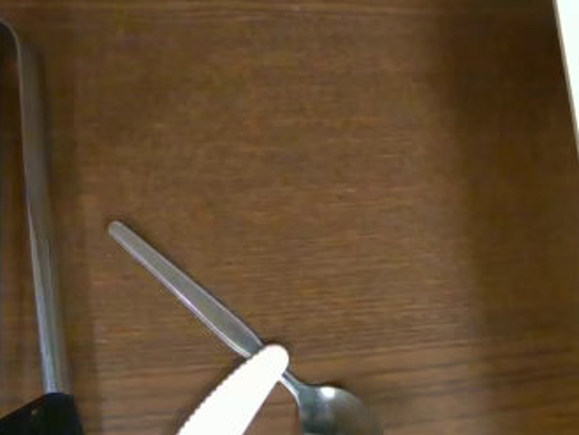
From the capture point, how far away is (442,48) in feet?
0.774

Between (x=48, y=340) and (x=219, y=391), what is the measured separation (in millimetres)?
69

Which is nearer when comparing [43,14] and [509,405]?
[509,405]

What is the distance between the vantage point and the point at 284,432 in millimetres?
224

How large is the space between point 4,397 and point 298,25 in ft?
0.614

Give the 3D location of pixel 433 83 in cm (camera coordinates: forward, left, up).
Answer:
(23.4, -6.1, 5.6)

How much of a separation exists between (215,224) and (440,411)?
0.383 ft

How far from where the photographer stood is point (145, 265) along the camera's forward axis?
0.234 metres

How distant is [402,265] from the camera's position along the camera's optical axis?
0.228 metres

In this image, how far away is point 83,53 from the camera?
244 mm

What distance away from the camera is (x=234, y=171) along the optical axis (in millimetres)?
236

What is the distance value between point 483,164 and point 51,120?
0.176m

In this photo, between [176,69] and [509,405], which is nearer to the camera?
[509,405]

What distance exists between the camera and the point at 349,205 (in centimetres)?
23.2

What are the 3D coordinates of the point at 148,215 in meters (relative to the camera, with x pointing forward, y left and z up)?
(0.236, 0.055, 0.001)

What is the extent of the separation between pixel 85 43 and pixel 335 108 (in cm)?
10.6

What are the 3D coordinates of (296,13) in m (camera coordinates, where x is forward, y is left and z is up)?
(0.241, -0.004, 0.086)

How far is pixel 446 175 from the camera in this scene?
230 mm

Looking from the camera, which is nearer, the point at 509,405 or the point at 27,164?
the point at 509,405

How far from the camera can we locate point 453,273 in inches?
8.91

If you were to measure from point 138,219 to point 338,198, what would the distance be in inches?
3.16
